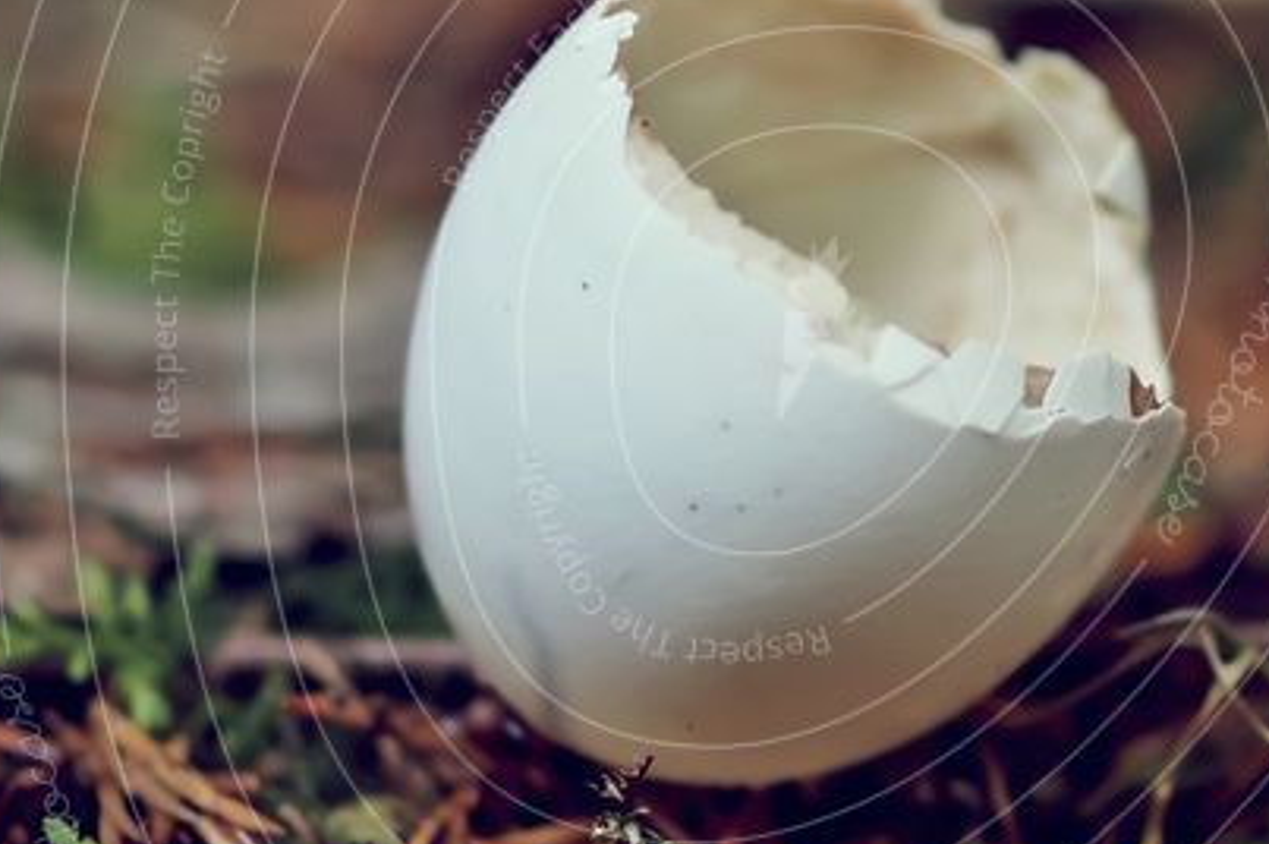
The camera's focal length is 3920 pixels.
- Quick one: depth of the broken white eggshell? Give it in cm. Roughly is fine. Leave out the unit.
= 15
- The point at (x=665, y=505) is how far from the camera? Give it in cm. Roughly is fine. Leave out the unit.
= 15
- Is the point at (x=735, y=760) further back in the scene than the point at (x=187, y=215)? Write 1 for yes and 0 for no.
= 0
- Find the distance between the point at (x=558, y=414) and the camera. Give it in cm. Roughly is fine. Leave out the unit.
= 15
